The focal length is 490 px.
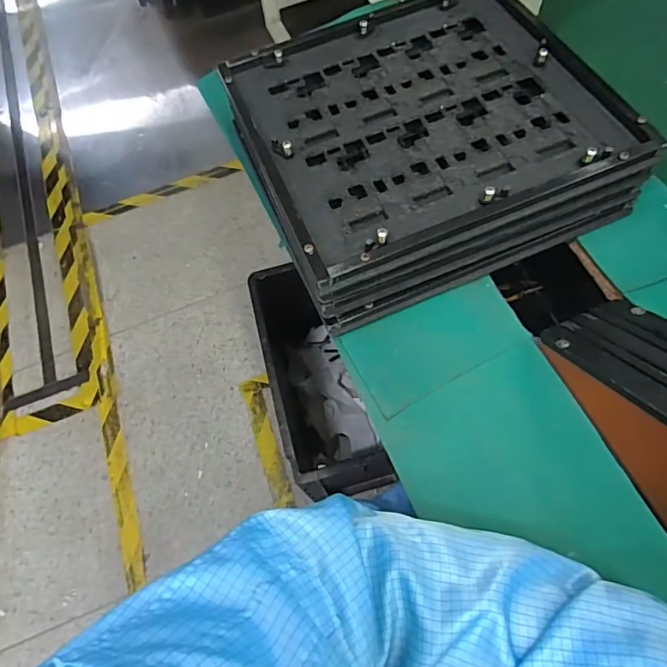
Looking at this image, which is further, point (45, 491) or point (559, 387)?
point (45, 491)

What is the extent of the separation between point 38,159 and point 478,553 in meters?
1.682

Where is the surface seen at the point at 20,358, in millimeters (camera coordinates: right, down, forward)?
(-786, 61, 1197)

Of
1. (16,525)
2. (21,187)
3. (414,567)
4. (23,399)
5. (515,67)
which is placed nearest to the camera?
(414,567)

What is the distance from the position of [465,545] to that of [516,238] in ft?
0.788

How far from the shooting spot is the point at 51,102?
155.7 cm

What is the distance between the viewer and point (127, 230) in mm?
1323

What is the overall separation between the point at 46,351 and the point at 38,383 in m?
0.085

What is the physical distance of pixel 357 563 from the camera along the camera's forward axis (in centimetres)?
29.2

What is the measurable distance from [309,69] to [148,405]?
2.958 feet

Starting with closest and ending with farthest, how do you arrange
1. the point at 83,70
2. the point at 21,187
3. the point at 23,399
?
the point at 23,399 → the point at 21,187 → the point at 83,70

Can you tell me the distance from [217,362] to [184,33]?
4.359 feet

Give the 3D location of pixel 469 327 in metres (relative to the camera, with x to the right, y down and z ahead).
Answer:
(0.114, -0.006, 0.415)

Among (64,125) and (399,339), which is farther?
(64,125)

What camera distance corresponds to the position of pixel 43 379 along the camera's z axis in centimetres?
118.0

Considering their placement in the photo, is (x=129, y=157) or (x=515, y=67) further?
(x=129, y=157)

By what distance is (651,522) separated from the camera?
35.0cm

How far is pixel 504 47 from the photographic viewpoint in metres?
0.446

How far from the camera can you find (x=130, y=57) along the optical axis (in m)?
1.625

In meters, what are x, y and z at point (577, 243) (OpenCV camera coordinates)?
(0.219, -0.082, 0.443)

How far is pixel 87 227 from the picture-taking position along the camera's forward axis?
1332mm

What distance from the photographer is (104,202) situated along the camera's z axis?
1376 millimetres

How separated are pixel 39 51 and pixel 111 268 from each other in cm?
103.1
